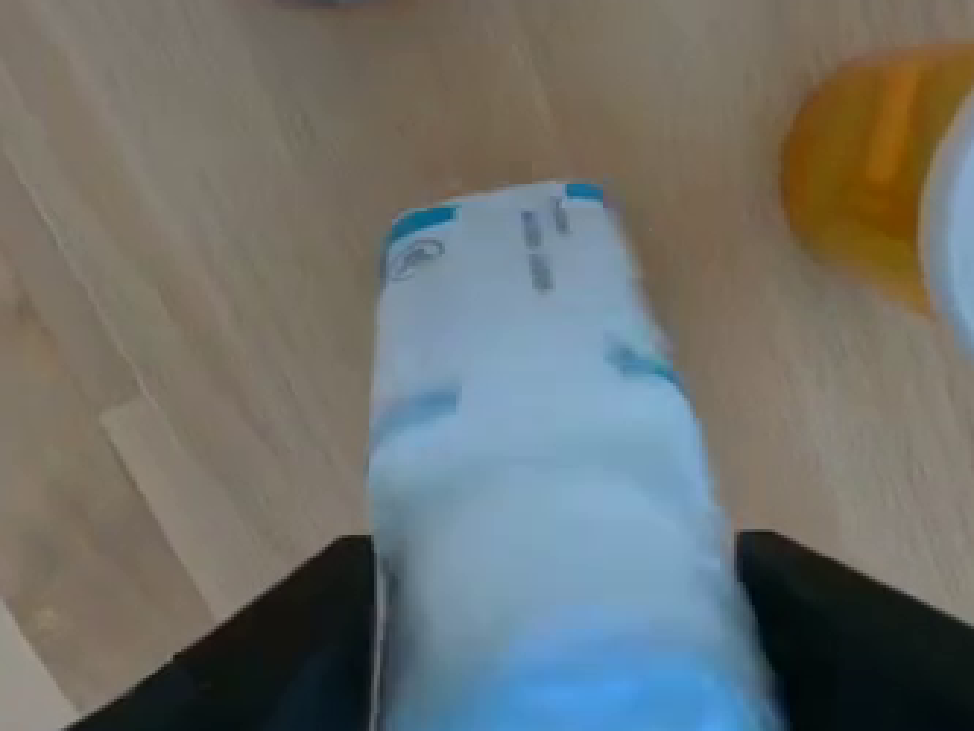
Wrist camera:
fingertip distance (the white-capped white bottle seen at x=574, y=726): 29 millimetres
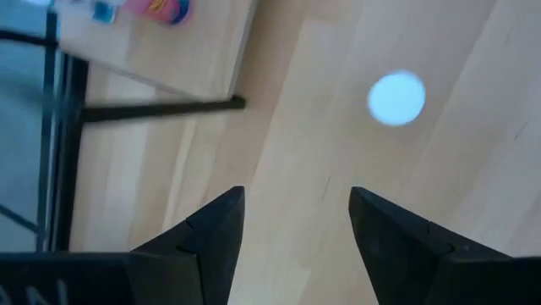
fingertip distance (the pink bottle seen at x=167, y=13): 187 millimetres
